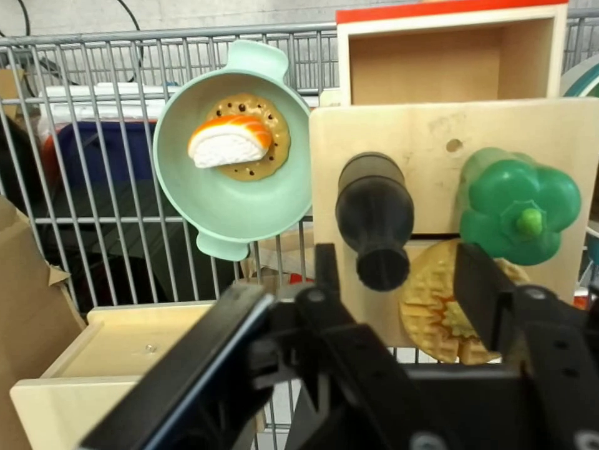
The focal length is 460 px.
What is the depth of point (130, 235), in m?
0.467
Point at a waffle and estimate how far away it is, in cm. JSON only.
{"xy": [438, 327], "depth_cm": 25.2}
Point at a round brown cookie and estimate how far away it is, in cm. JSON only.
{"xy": [244, 104], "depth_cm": 33.2}
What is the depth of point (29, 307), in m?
0.390
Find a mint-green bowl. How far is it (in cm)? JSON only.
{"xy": [241, 211], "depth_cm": 35.3}
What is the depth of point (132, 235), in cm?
46.6
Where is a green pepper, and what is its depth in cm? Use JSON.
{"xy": [518, 197], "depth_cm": 18.8}
